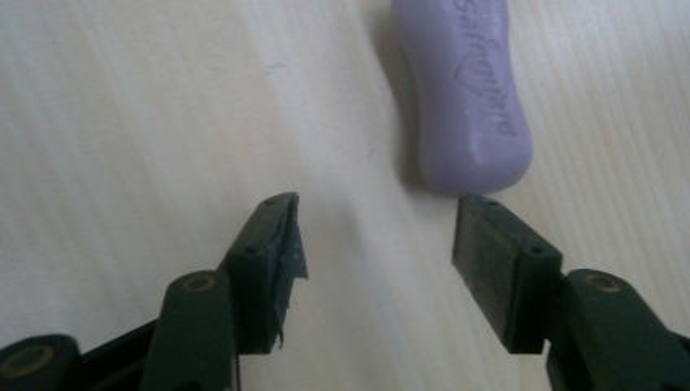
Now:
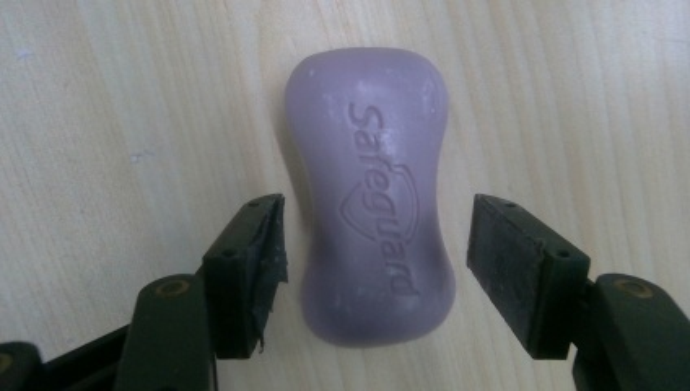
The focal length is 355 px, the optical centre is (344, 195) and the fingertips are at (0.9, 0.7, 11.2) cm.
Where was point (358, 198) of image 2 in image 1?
[467, 65]
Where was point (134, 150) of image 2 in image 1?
[267, 63]
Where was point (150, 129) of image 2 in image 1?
[278, 45]
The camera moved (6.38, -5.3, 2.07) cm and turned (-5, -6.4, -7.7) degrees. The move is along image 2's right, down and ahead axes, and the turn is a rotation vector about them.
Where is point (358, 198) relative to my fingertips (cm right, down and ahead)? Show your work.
Same point in image 1: (467, 65)
Lens distortion: small
Without the rotation = (467, 65) rotated by (5, 6.4, 7.7) degrees = (539, 43)
Parallax in x = 539 - 358 = 181 px
Pixels from centre = 539 - 344 = 195 px
Depth = (focal length * move right - pixels from centre * move ahead) / parallax = (355 * 6.38 - 195 * 2.07) / 181 = (2264.9 - 403.65) / 181 = 1861.25 / 181 = 10.3 cm
Right of the camera = (x - centre x) * depth / focal length = (358 - 344) * 10.3 / 355 = 0.4 cm
Down from the camera = (y - centre y) * depth / focal length = (198 - 195) * 10.3 / 355 = 0.1 cm
From the fingertips = (right, down, depth) - fingertips = (0.4, 0.1, 10.3) - (0.9, 0.7, 11.2) = (-0.5, -0.6, -0.9) cm
Between the fingers? yes
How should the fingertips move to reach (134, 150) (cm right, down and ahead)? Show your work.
Same point in image 1: (267, 63)
Lens distortion: small
Without the rotation = (267, 63) rotated by (5, 6.4, 7.7) degrees = (326, 22)
Parallax in x = 326 - 134 = 192 px
Pixels from centre = 326 - 344 = -18 px
Depth = (focal length * move right - pixels from centre * move ahead) / parallax = (355 * 6.38 - (-18) * 2.07) / 192 = (2264.9 - (-37.26)) / 192 = 2302.16 / 192 = 12.0 cm
Right of the camera = (x - centre x) * depth / focal length = (134 - 344) * 12.0 / 355 = -7.1 cm
Down from the camera = (y - centre y) * depth / focal length = (150 - 195) * 12.0 / 355 = -1.5 cm
From the fingertips = (right, down, depth) - fingertips = (-7.1, -1.5, 12.0) - (0.9, 0.7, 11.2) = (-8.0, -2.2, 0.8) cm
Between the fingers? no
